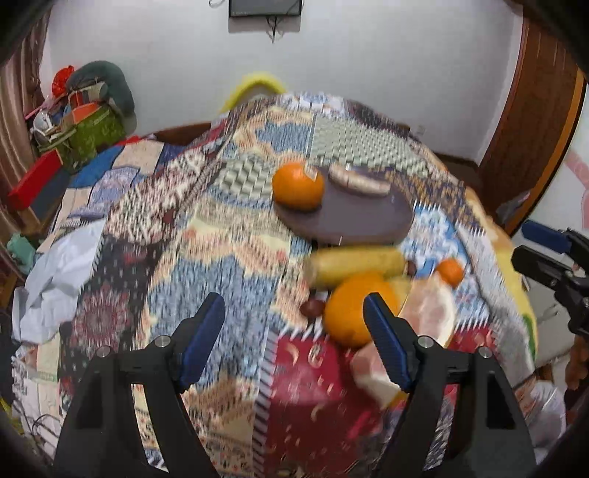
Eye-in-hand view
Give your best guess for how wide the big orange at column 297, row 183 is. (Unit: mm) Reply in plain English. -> The true width of the big orange at column 297, row 183 is 64 millimeters.
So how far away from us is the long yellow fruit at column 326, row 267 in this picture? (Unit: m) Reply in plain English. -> The long yellow fruit at column 326, row 267 has a depth from the camera of 0.204 meters.
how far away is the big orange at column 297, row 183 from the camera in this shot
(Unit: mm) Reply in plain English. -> The big orange at column 297, row 183 sits 257 millimeters from the camera.
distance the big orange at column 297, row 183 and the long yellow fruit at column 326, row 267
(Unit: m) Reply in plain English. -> The distance of the big orange at column 297, row 183 from the long yellow fruit at column 326, row 267 is about 0.108 meters.
